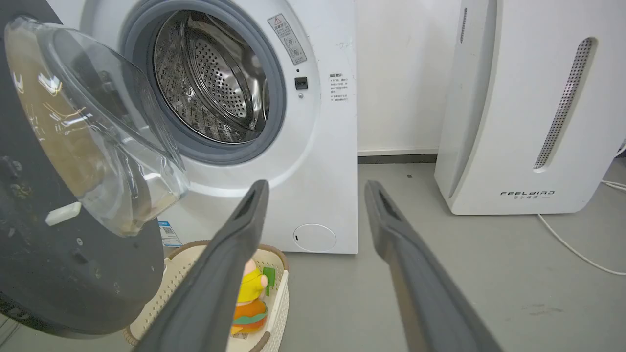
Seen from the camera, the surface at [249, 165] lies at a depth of 546 mm.
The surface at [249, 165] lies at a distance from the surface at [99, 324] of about 380 mm.
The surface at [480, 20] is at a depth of 502 mm.
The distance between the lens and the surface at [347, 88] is 408 mm.
